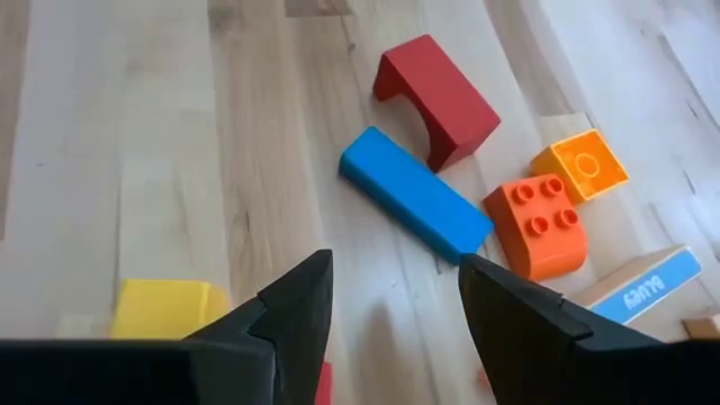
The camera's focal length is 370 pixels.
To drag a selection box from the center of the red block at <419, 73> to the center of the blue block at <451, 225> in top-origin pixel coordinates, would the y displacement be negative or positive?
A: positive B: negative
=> A
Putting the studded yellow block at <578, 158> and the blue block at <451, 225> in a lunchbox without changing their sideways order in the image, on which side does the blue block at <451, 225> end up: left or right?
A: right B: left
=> B
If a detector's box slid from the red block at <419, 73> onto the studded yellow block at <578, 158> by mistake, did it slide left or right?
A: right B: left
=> A
